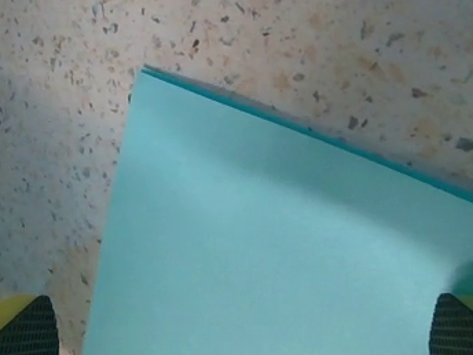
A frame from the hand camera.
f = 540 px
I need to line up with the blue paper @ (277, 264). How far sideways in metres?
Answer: It's 0.007 meters right.
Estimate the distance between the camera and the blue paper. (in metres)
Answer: Somewhere near 0.118 meters.
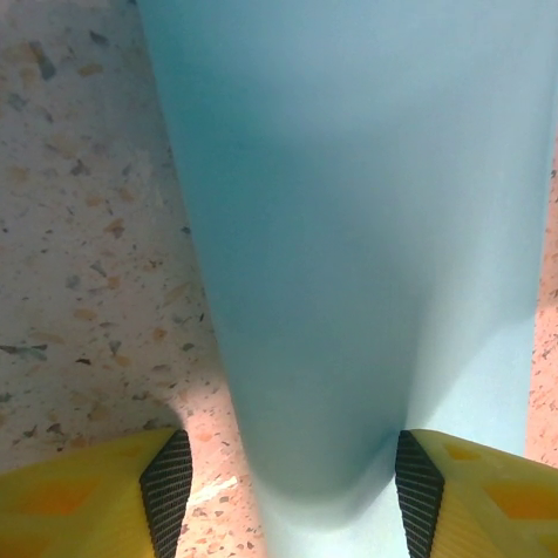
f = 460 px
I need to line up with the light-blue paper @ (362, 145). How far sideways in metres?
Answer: It's 0.012 meters right.
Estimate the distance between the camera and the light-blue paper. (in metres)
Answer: Somewhere near 0.083 meters.
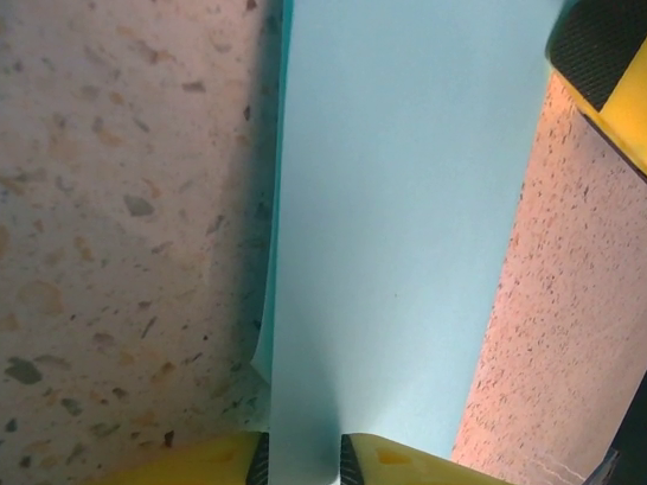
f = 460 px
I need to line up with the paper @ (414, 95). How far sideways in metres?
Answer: It's 0.021 meters right.
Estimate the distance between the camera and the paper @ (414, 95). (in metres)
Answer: Somewhere near 0.090 meters.
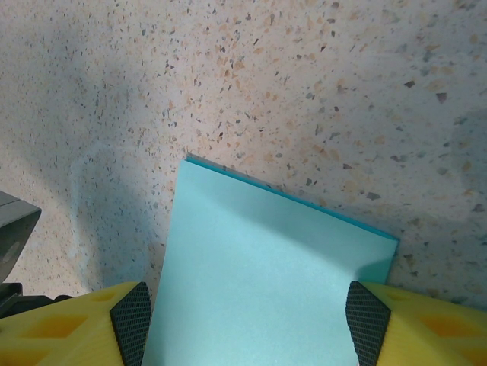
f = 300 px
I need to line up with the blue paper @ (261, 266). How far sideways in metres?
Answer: It's 0.005 meters right.
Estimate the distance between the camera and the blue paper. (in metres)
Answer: Somewhere near 0.117 meters.
